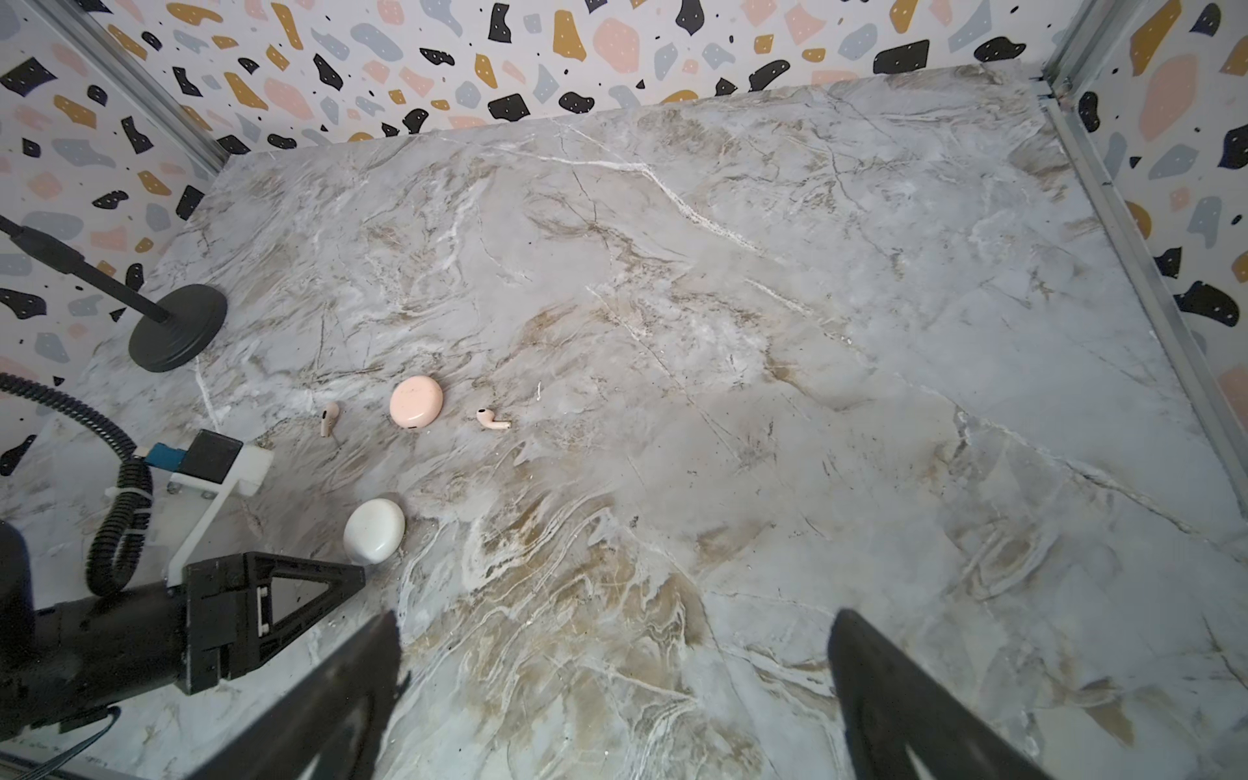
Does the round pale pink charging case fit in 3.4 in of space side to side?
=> Yes
